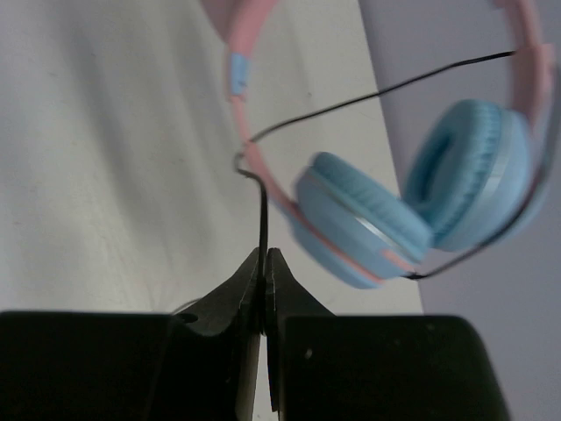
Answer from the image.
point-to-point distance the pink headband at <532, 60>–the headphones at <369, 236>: 5.6 inches
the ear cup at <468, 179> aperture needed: 2.8 inches
